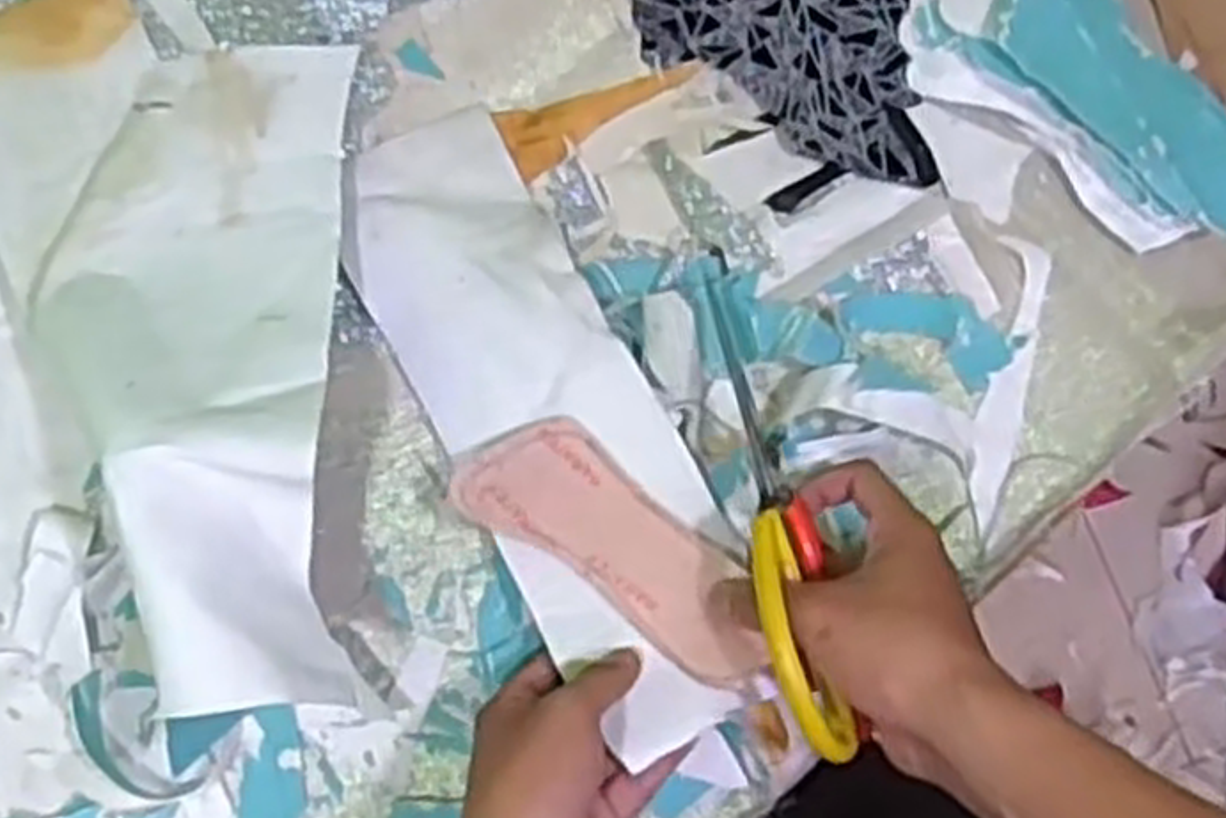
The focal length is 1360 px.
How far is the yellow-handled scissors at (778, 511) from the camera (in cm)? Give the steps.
Opposite edges: (724, 259), (833, 766)
Real span parallel to the image plane ≈ 22.7 cm
Apparent span = √((833 - 724)² + (766 - 259)²) = 519 px
Distance from the camera = focal length · real span / apparent span = 1360 · 22.7 / 519 = 59.5 cm
